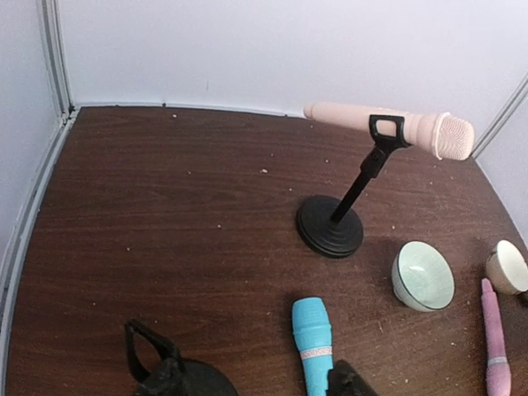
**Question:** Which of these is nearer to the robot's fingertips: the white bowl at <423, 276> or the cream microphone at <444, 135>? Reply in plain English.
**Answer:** The cream microphone — that one's closer.

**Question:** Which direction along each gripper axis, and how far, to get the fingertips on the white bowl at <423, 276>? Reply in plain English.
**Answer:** Move the gripper 263 mm to the right, 160 mm down and 276 mm forward.

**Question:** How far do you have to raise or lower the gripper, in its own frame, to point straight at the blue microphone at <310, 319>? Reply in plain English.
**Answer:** It's 148 mm down.

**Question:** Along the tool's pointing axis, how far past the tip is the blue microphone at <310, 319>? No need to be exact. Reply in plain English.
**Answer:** Looks like 186 mm.

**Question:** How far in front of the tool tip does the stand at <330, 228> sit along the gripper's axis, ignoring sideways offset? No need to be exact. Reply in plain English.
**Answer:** Around 329 mm forward.

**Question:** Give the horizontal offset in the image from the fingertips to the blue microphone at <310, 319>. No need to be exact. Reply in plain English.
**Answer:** Close to 64 mm to the right.

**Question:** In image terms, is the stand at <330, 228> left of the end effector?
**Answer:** No.

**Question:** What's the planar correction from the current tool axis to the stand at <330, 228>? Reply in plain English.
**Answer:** To line the gripper up with the stand at <330, 228> in its own frame, it should move 112 mm to the right and 101 mm down.

